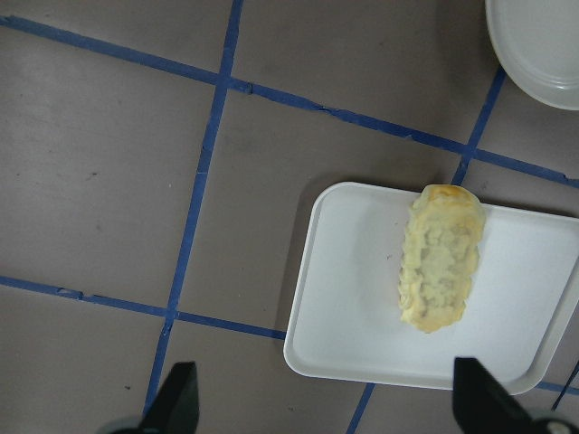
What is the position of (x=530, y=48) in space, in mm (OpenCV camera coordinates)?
(207, -146, 362)

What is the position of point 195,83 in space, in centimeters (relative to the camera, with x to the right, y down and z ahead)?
(-8.2, -11.4, 35.9)

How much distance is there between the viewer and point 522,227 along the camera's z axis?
424 mm

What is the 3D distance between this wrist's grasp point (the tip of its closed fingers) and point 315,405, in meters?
0.36

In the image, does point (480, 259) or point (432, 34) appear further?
point (480, 259)

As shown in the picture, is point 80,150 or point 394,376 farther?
point 394,376

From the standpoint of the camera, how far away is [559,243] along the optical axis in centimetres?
43.3

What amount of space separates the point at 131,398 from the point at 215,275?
17.7 centimetres

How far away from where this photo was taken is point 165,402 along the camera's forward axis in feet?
0.39

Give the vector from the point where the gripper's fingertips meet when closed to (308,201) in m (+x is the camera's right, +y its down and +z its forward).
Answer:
(0.004, -0.073, 0.240)

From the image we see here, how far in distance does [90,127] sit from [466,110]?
0.34m

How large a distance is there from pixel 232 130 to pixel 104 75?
114 mm

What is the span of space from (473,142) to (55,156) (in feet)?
1.25

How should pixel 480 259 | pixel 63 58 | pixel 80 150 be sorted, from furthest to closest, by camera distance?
pixel 480 259 > pixel 80 150 > pixel 63 58

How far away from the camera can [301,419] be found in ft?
1.60

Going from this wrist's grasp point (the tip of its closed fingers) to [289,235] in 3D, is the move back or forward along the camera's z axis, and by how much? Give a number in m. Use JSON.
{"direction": "forward", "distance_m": 0.251}

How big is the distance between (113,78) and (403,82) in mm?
248

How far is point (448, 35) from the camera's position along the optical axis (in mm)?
361

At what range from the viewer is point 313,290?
431mm

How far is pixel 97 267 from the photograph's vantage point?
1.337 feet

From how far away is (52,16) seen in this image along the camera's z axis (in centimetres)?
33.5

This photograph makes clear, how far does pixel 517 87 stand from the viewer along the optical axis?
37.9 centimetres

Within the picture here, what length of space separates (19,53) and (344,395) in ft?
1.51

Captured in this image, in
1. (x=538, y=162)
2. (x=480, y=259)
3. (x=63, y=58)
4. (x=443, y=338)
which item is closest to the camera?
(x=63, y=58)

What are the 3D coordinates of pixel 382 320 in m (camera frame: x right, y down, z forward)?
(0.097, 0.110, 0.449)

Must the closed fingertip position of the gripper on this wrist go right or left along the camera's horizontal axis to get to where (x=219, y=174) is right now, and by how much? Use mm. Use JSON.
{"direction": "left", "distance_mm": 78}
